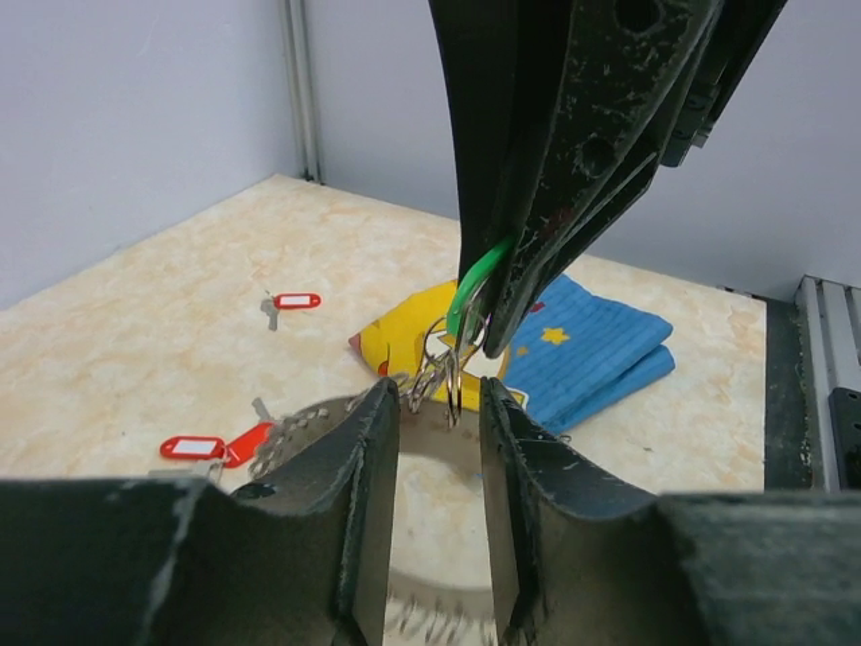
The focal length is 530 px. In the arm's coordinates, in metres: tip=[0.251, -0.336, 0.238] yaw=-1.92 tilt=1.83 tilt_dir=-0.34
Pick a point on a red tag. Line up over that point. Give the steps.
Red tag: pixel (183, 447)
Going straight down, the gripper lands at: (440, 391)
Error right in the image ≈ -0.199 m
Error up in the image ≈ 0.157 m, ignoring height (the point only appears below the landing spot because of the viewpoint)
Image right, in the arm's axes = (cos(yaw), sin(yaw)) = (cos(-1.92), sin(-1.92)) = (-0.342, -0.940)
Image up, in the arm's axes = (-sin(yaw), cos(yaw)) = (0.940, -0.342)
Move = error right × image right + error up × image up = -0.199 × (-0.342, -0.940) + 0.157 × (0.940, -0.342) = (0.216, 0.133) m
Goal = tip + move = (0.251, -0.336) + (0.216, 0.133) = (0.467, -0.203) m
Distance to move = √(0.216² + 0.133²) = 0.254 m
Lined up before moving (within 0.02 m)? 0.254 ≥ 0.02, so no
